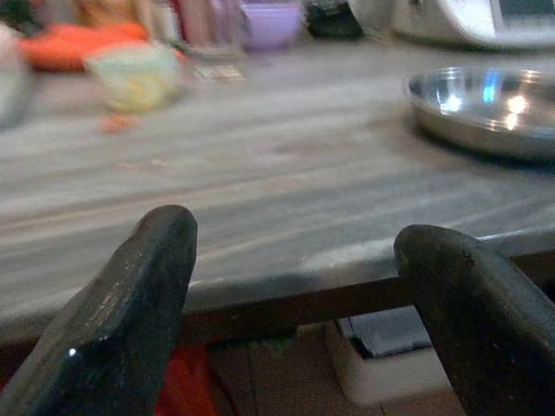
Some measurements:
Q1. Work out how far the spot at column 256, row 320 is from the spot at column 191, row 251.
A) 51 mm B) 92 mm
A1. B

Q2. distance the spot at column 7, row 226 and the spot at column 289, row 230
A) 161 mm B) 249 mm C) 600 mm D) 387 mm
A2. A

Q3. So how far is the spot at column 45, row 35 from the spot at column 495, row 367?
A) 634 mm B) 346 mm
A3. A

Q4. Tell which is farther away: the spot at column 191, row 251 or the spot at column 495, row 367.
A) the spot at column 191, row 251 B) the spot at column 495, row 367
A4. A

